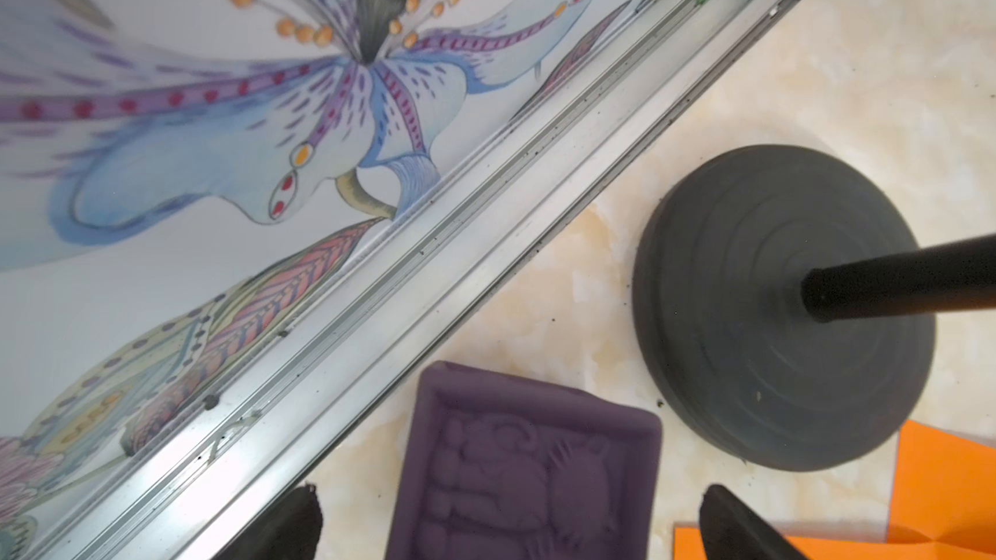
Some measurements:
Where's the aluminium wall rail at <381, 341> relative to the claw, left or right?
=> Left
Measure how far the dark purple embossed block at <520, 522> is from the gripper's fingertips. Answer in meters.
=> 0.019 m
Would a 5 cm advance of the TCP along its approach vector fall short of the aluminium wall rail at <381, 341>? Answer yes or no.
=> Yes
